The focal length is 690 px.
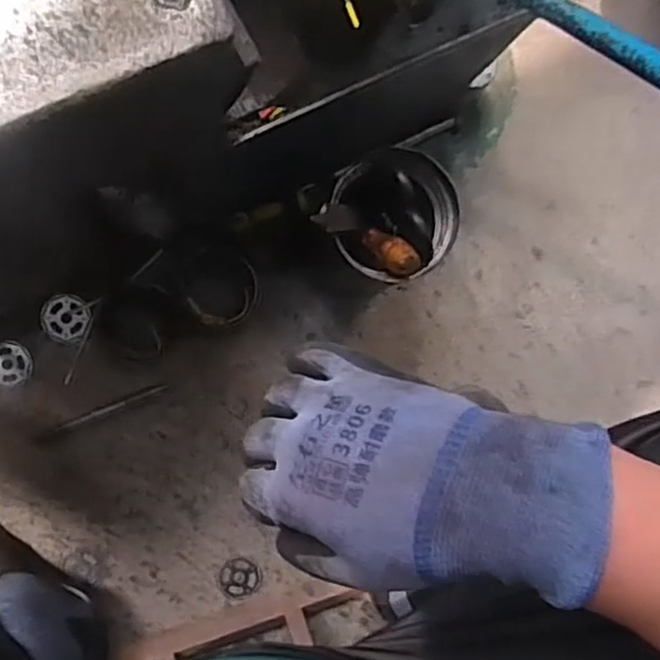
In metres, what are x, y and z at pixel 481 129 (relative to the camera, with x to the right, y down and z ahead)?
(0.166, -0.225, 0.824)

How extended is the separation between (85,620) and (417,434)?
53.2 centimetres

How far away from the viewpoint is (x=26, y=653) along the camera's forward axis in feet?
1.886

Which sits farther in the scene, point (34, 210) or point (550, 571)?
point (34, 210)

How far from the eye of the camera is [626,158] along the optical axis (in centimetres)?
86.5

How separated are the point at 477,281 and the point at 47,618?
0.586m

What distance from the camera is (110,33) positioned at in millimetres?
319

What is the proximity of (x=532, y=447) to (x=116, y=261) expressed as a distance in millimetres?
554

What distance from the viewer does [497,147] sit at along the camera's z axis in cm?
84.1

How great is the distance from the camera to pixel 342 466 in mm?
293

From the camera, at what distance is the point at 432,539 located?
0.905 ft

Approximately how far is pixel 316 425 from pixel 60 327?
50.0 cm

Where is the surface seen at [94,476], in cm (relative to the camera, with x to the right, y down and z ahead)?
(-26.4, 16.4, 72.6)

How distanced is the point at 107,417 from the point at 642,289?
64.0cm

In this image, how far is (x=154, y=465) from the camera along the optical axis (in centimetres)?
73.8

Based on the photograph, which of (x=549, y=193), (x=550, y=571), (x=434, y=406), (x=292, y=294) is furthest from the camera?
(x=549, y=193)

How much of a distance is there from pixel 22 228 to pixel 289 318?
30.4 centimetres

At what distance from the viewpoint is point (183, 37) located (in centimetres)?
32.6

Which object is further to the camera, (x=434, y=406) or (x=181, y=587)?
(x=181, y=587)

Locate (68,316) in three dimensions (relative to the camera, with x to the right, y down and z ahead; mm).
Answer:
(-287, -13, 717)

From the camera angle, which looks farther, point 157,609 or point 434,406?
point 157,609

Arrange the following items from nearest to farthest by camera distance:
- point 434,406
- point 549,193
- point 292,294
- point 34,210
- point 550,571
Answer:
point 550,571, point 434,406, point 34,210, point 292,294, point 549,193

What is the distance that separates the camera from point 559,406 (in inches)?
33.19
